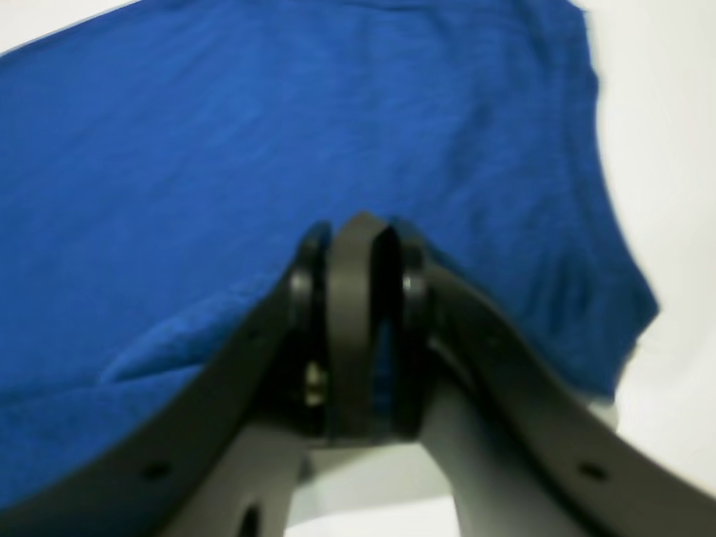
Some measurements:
The blue cloth at <176, 137> — depth? 36.2 cm.
Checking: how far is the spot at pixel <263, 365> from the spot at pixel <226, 161>? 27.8 cm.
The blue cloth at <176, 137> is how far from the spot at pixel <509, 277>? 24.5 cm.
Camera distance of the spot at pixel <83, 193>? 37.2 cm.
Of the spot at pixel <509, 277> and the spot at pixel <157, 158>, which has the smaller depth? The spot at pixel <509, 277>.
